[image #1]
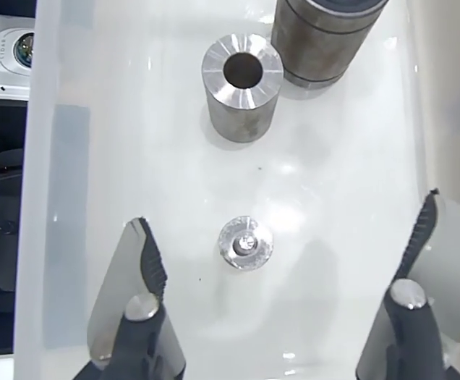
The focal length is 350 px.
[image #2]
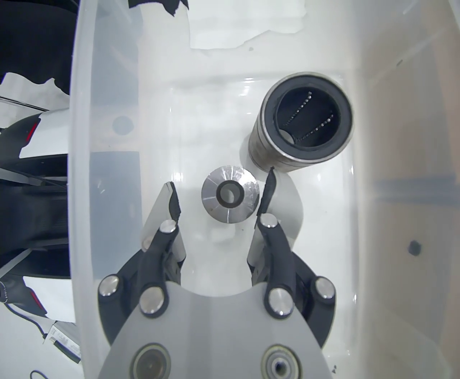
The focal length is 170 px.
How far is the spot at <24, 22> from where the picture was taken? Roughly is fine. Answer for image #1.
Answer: 0.51 m
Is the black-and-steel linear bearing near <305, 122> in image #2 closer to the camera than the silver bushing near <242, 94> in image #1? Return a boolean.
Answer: true
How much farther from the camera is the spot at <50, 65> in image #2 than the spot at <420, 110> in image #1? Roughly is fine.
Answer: 0.11 m
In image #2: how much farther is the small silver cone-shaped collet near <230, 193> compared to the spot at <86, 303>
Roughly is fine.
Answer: 0.05 m
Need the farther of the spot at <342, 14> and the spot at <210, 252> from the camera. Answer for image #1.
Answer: the spot at <210, 252>
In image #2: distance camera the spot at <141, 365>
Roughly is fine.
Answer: 0.04 m
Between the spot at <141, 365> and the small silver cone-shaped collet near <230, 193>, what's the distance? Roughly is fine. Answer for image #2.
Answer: 0.09 m
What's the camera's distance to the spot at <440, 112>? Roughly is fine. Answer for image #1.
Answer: 0.20 m
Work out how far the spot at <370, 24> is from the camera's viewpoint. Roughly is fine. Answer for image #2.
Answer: 0.10 m
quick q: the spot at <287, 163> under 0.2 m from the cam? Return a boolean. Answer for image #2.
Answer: true
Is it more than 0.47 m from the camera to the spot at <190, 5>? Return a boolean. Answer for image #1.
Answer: false
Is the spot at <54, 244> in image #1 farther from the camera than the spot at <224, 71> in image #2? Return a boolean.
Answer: false
